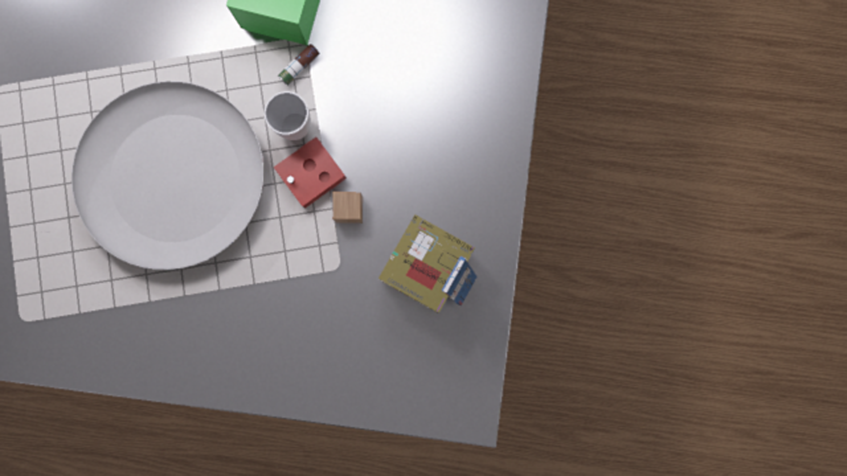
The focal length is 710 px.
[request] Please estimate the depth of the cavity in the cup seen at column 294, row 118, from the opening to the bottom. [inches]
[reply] About 3 inches.
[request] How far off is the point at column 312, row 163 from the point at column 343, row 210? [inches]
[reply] About 4 inches.
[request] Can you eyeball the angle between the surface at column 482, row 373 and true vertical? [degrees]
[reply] About 90°.
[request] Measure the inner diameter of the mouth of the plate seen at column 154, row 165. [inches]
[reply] About 11 inches.
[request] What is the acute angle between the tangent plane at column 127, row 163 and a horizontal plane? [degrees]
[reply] About 0°.
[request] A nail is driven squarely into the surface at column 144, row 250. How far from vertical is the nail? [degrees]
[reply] About 23°.
